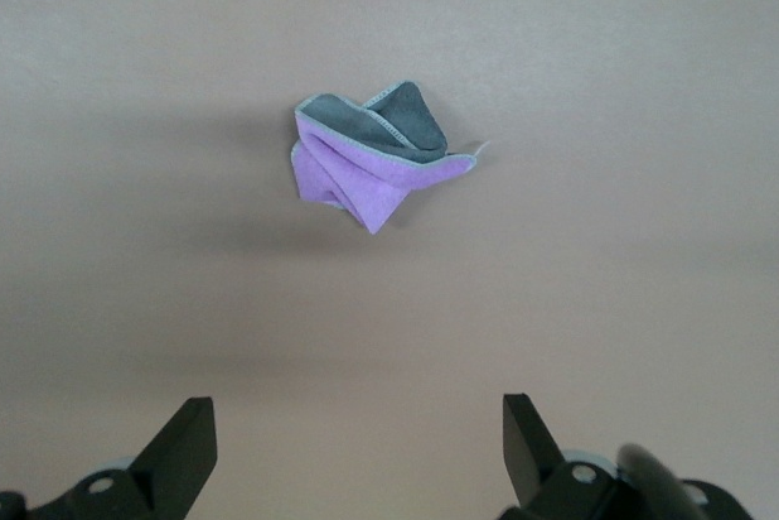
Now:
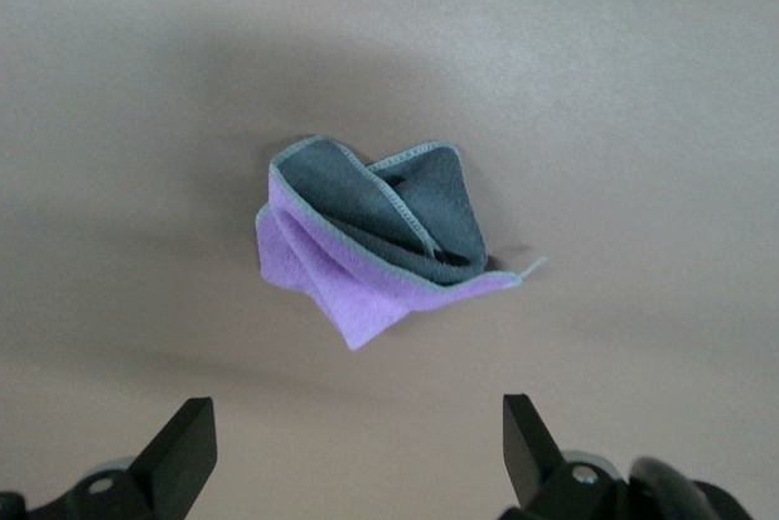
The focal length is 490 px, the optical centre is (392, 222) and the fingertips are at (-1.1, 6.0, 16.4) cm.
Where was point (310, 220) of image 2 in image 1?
[328, 134]
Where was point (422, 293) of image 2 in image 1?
[409, 171]
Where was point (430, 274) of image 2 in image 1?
[411, 157]
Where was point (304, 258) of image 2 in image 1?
[328, 166]
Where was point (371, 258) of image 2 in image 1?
[371, 151]
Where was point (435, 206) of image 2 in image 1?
[407, 119]
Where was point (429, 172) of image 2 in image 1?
[399, 98]
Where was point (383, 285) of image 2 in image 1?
[382, 170]
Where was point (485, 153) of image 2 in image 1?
[435, 80]
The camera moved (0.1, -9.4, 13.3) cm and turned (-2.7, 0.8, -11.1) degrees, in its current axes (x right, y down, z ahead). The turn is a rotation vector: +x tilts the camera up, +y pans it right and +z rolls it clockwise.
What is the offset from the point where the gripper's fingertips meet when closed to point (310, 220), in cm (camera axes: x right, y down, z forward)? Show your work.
Same point in image 1: (328, 134)
Lens distortion: small
With the camera's turn undone = (328, 134) rotated by (2.7, -0.8, 11.1) degrees = (341, 98)
Disparity in y = 98 − 220 = -122 px
Pixels from centre = 98 − 222 = -124 px
Depth = (focal length × move down − pixels from centre × move ahead) ÷ disparity = (490 × (-9.4) − (-124) × 13.3) ÷ (-122) = (-4606 − (-1649.2)) ÷ (-122) = -2956.8 ÷ (-122) = 24.2 cm
Right of the camera = (x − centre x) × depth ÷ focal length = (310 − 392) × 24.2 ÷ 490 = -4.0 cm
Down from the camera = (y − centre y) × depth ÷ focal length = (220 − 222) × 24.2 ÷ 490 = -0.1 cm
From the fingertips = (right, down, depth) − fingertips = (-4.0, -0.1, 24.2) − (-1.1, 6.0, 16.4) = (-2.9, -6.1, 7.8) cm
Would the fingertips close on that exact spot? no
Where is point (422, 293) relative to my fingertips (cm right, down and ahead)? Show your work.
Same point in image 1: (409, 171)
Lens distortion: small
With the camera's turn undone = (409, 171) rotated by (2.7, -0.8, 11.1) degrees = (414, 151)
Disparity in y = 151 − 293 = -142 px
Pixels from centre = 151 − 222 = -71 px
Depth = (focal length × move down − pixels from centre × move ahead) ÷ disparity = (490 × (-9.4) − (-71) × 13.3) ÷ (-142) = (-4606 − (-944.3)) ÷ (-142) = -3661.7 ÷ (-142) = 25.8 cm
Right of the camera = (x − centre x) × depth ÷ focal length = (422 − 392) × 25.8 ÷ 490 = 1.6 cm
Down from the camera = (y − centre y) × depth ÷ focal length = (293 − 222) × 25.8 ÷ 490 = 3.7 cm
From the fingertips = (right, down, depth) − fingertips = (1.6, 3.7, 25.8) − (-1.1, 6.0, 16.4) = (2.7, -2.3, 9.4) cm
Would the fingertips close on that exact spot? no
